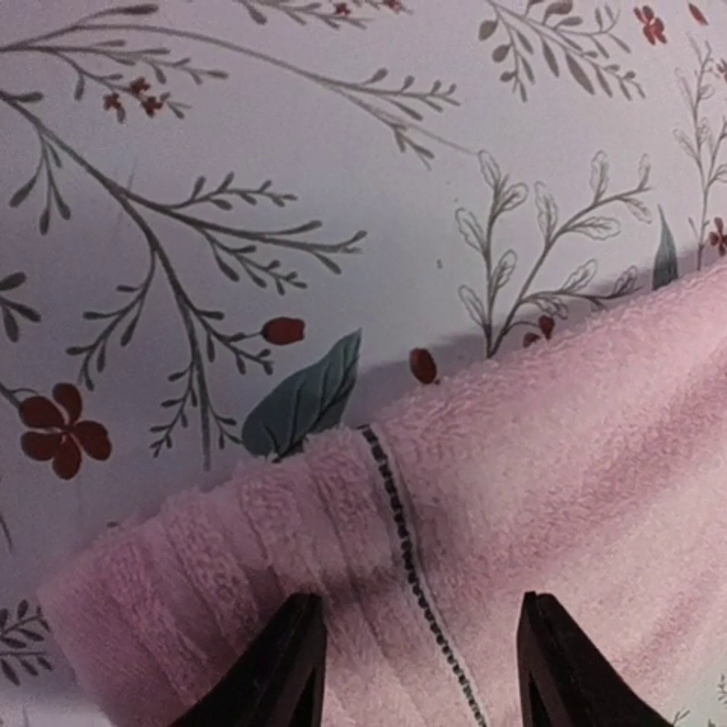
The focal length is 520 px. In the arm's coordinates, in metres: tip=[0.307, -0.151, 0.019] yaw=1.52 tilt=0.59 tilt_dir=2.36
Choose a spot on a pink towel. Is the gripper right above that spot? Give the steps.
Pink towel: pixel (642, 468)
Going straight down, the gripper lands at: (402, 595)
Error right in the picture ≈ 0.069 m
Error up in the picture ≈ 0.021 m
Picture right, in the arm's axes = (cos(yaw), sin(yaw)) = (cos(1.52), sin(1.52)) = (0.051, 0.999)
Picture up, in the arm's axes = (-sin(yaw), cos(yaw)) = (-0.999, 0.051)
Move = error right × picture right + error up × picture up = 0.069 × (0.051, 0.999) + 0.021 × (-0.999, 0.051) = (-0.017, 0.070) m
Target = tip + move = (0.307, -0.151) + (-0.017, 0.070) = (0.290, -0.081) m
Length of the move = √((-0.017)² + 0.070²) = 0.072 m
Lined up (within 0.02 m)? 0.072 ≥ 0.02, so no
